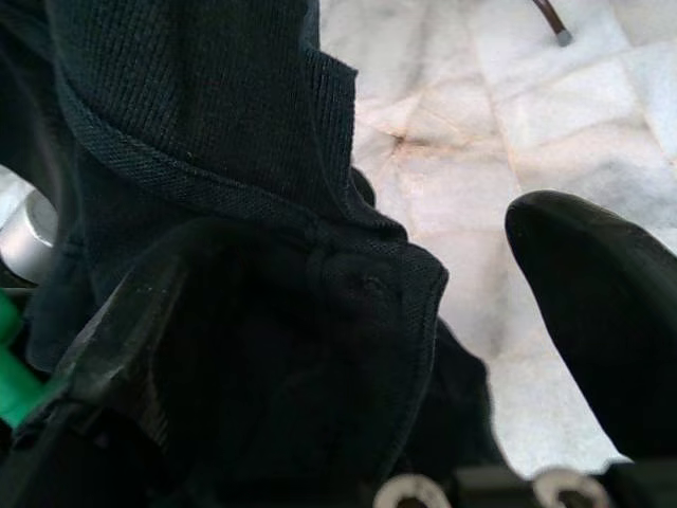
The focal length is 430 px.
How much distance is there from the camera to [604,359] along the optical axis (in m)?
0.07

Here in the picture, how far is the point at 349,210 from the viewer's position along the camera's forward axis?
0.10 metres

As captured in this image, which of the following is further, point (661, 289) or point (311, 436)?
point (311, 436)

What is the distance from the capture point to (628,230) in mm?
70

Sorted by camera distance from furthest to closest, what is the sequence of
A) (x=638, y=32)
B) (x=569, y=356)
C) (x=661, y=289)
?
(x=638, y=32) > (x=569, y=356) > (x=661, y=289)

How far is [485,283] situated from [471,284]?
0.02m

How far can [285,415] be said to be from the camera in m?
0.10

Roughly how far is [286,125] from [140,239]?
0.145 ft

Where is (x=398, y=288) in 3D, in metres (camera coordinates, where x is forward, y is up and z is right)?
(0.096, -0.009, 0.013)

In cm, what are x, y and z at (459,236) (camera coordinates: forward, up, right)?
(80.2, 2.6, 22.3)

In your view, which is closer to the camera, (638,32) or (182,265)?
(182,265)

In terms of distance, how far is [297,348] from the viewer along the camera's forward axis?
4.14 inches

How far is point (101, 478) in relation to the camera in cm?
6.0

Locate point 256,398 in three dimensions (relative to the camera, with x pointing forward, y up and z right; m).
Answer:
(0.096, -0.033, -0.019)

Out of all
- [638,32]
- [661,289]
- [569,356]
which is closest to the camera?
[661,289]

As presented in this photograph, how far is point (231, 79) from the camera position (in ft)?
0.27

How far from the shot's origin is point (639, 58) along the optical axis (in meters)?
0.79

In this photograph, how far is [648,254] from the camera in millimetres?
64

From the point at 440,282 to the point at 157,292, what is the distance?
60 mm

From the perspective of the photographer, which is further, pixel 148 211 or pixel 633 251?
pixel 148 211

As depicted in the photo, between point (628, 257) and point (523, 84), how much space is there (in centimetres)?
92.3

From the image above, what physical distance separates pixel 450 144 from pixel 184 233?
86.4 centimetres
